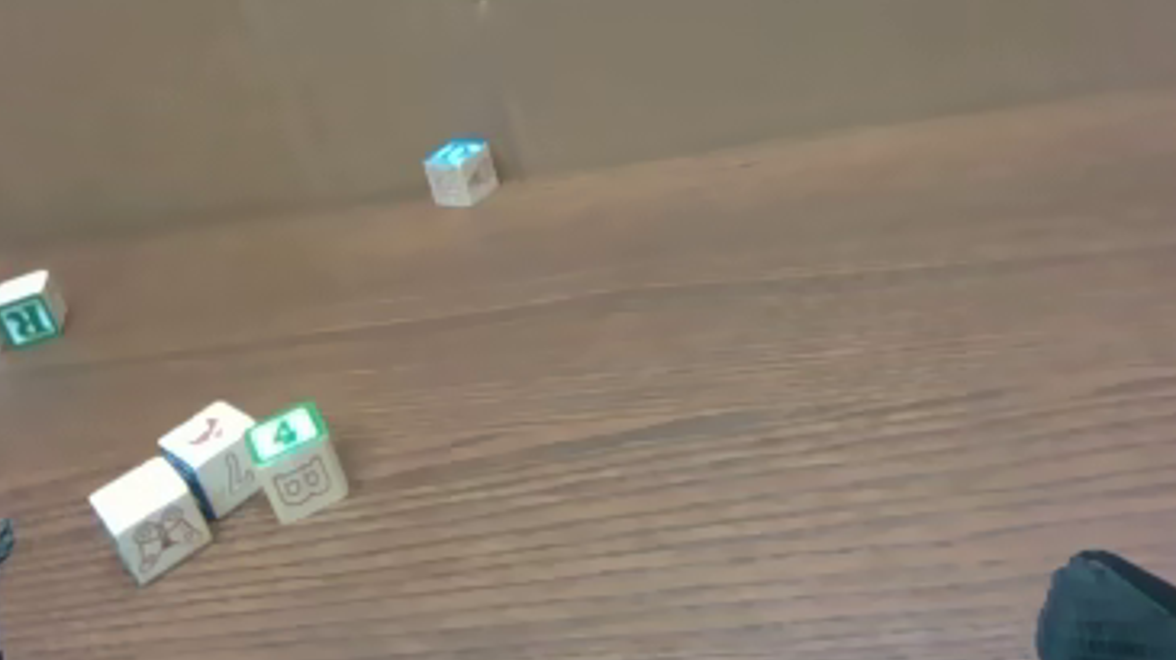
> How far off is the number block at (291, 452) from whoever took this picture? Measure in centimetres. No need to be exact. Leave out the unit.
40
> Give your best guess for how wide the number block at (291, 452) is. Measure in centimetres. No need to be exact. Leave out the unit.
3
